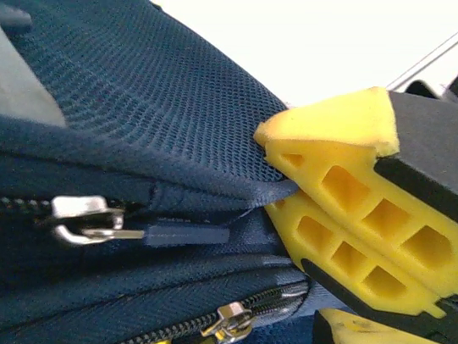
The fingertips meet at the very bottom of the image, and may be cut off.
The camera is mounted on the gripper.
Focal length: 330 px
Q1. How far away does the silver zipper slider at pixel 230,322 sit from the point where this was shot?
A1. About 8.6 cm

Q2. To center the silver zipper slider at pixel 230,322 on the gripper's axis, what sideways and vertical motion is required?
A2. Left 0.2 cm, up 0.7 cm

